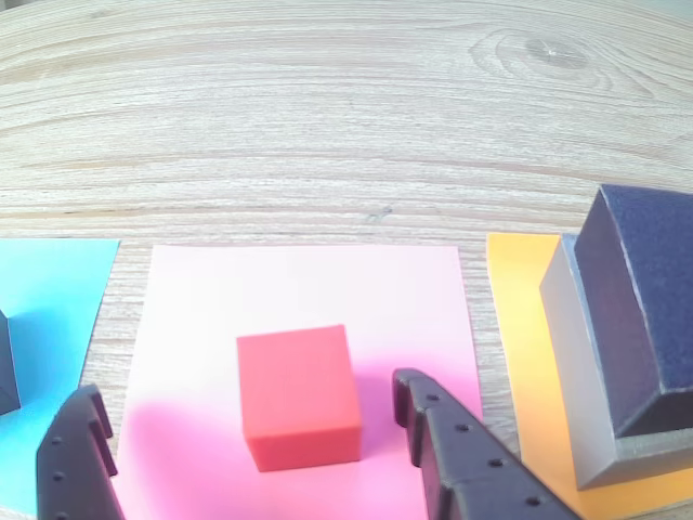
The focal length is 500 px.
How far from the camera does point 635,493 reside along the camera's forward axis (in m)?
0.122

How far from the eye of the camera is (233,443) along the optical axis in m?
0.141

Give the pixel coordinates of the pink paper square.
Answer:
(303,294)

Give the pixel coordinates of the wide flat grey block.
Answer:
[572,358]

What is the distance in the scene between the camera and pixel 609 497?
0.122 m

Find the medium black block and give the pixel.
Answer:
(642, 294)

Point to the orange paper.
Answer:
(522, 324)

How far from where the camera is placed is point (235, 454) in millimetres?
138

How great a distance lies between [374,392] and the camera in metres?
0.152

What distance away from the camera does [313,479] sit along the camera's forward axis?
13.4 cm

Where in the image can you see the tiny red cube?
(300,394)
